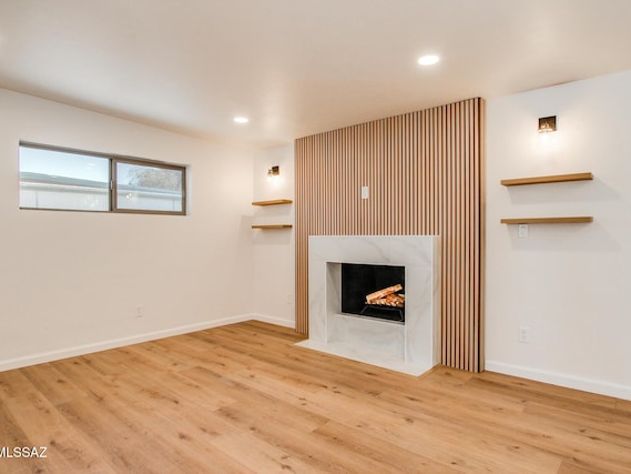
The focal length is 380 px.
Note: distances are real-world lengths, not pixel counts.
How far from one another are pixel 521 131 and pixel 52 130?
14.1 feet

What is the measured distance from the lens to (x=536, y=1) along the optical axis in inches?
81.9

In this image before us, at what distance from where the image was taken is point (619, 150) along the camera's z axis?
2.94 metres

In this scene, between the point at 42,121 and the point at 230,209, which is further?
the point at 230,209

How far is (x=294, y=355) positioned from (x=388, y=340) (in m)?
0.96

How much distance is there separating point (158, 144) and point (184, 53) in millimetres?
2052

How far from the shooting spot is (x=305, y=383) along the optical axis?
3.11 meters

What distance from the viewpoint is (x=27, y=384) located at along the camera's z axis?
2.97 meters

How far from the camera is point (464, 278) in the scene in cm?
352

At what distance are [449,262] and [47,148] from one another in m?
4.03

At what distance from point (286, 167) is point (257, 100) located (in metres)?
1.65

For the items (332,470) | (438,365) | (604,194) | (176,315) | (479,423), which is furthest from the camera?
(176,315)

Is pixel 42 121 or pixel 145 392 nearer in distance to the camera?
pixel 145 392

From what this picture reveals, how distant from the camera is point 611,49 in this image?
2598 millimetres

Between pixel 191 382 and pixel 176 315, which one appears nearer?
pixel 191 382

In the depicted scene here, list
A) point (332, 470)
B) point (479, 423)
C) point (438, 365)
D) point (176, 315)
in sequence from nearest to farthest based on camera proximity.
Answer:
point (332, 470) < point (479, 423) < point (438, 365) < point (176, 315)

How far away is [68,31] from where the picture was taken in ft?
7.59

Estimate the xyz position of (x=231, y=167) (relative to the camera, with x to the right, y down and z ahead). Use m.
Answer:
(-1.18, -0.98, 5.27)

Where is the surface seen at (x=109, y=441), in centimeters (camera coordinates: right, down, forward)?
(-121, 119, 219)

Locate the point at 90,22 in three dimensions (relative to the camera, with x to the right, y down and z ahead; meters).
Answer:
(-1.34, -1.28, 2.23)

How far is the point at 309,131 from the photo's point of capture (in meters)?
4.58

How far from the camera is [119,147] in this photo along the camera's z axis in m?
4.09

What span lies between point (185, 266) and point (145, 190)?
1.04 meters
